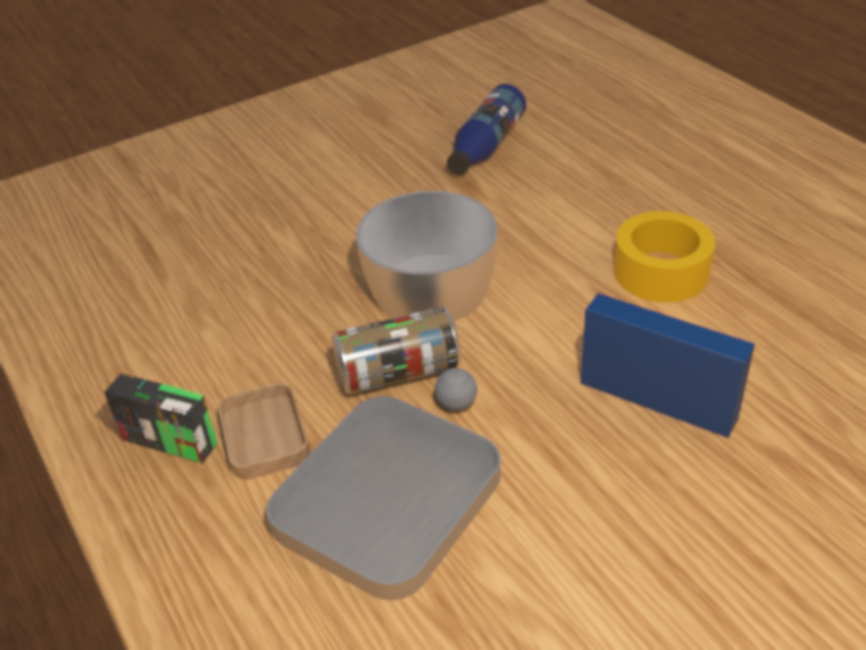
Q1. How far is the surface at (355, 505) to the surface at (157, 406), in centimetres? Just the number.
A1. 20.6

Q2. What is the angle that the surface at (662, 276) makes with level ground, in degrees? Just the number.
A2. 90

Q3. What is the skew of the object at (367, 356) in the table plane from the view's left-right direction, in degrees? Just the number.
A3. 16

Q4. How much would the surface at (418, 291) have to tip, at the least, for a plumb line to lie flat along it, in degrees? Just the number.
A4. 5

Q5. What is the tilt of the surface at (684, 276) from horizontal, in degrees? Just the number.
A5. 90

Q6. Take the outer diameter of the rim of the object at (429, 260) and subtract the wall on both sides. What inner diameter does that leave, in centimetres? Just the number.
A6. 14.7

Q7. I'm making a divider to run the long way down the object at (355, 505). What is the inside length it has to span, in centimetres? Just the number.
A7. 18.0

